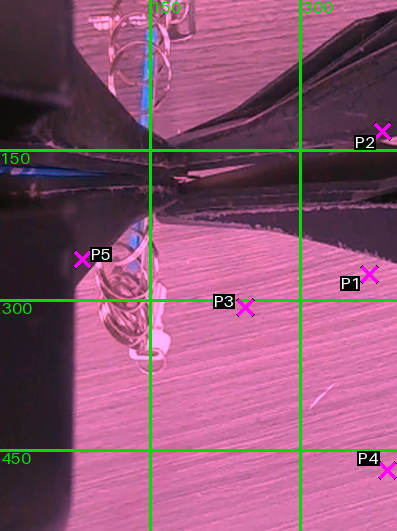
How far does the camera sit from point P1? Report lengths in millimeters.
372 mm
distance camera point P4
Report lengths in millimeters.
456 mm
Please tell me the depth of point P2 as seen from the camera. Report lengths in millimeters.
109 mm
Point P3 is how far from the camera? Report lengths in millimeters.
366 mm
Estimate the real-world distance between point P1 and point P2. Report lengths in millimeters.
275 mm
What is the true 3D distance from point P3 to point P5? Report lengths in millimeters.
286 mm
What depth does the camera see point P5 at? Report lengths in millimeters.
85 mm
